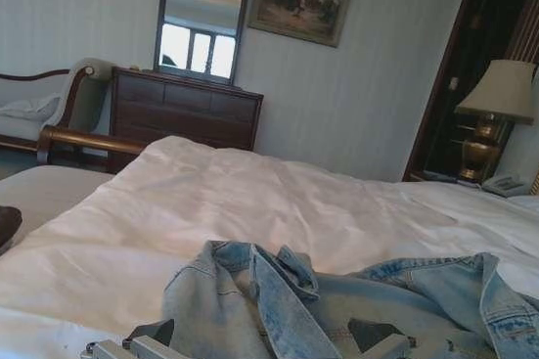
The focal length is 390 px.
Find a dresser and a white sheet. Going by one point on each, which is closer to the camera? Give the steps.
Dresser: at (157, 106), depth ~ 302.0 cm
White sheet: at (87, 277), depth ~ 44.1 cm
Comparison: 44.1 < 302.0
Answer: white sheet
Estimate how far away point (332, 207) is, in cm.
101.5
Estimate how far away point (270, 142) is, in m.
3.677
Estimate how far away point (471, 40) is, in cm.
330.8
